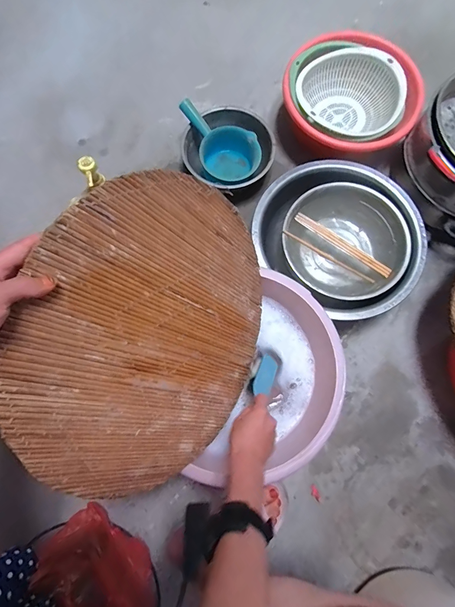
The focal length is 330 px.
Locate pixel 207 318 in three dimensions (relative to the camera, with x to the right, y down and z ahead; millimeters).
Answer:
(-31, 22, 503)

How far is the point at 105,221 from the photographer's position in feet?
1.15

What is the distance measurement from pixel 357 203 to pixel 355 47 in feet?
1.24

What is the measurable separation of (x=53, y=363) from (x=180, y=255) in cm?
19.8

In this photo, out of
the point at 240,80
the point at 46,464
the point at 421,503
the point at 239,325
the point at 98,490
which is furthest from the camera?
the point at 240,80

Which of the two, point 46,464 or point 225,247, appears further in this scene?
point 225,247

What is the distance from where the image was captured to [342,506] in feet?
2.16

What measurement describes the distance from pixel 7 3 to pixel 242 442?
1.34 meters

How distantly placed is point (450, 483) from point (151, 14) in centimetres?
139.0

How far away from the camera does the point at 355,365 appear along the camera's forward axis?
724 mm

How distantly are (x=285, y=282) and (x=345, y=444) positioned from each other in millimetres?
363

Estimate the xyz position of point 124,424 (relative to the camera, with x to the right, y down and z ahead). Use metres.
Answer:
(-0.130, 0.152, 0.417)

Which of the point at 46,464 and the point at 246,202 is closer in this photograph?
the point at 46,464

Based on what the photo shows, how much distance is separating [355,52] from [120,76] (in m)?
0.59

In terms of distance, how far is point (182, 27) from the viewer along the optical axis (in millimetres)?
925

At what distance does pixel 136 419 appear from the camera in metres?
0.43

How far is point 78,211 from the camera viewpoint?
1.075 feet

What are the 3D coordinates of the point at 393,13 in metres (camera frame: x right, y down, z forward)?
(0.499, -0.869, 0.994)

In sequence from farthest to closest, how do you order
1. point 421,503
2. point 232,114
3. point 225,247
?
point 232,114 → point 421,503 → point 225,247

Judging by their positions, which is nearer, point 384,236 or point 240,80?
point 384,236

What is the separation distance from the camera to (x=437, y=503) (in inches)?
25.87

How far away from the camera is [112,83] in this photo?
0.87m

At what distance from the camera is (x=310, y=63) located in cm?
78.4
